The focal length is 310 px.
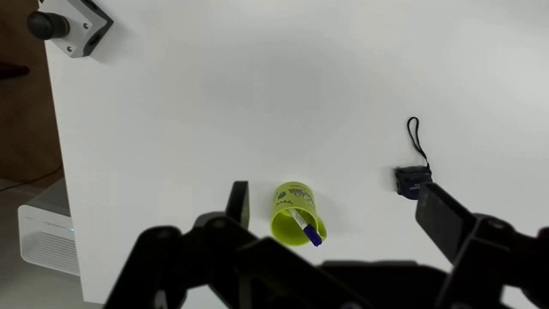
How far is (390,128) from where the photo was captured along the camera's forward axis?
57.9cm

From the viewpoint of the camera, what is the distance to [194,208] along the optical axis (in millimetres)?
667

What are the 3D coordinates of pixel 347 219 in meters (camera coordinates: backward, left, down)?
(-0.663, -0.149, 0.134)

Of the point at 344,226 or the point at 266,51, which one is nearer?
the point at 266,51

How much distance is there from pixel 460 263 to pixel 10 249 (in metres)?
1.839

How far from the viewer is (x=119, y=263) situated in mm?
738

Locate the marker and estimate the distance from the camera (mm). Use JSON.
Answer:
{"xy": [306, 226], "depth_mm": 569}

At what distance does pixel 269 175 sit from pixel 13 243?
1.472 meters

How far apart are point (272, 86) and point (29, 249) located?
115.6cm

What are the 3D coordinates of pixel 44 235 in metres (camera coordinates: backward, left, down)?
(-1.117, 0.822, 0.282)

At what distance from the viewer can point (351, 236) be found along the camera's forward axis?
680 millimetres

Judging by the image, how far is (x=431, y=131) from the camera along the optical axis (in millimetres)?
578

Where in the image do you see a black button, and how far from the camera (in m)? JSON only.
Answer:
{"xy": [79, 27], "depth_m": 0.489}

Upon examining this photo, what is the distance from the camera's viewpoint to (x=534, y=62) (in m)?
0.524

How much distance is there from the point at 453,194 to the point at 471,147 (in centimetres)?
10.1

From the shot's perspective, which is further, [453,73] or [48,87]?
[48,87]

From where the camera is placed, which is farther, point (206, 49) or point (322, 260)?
point (322, 260)

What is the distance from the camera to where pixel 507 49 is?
0.518 metres

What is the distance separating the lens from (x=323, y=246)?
69.5 cm
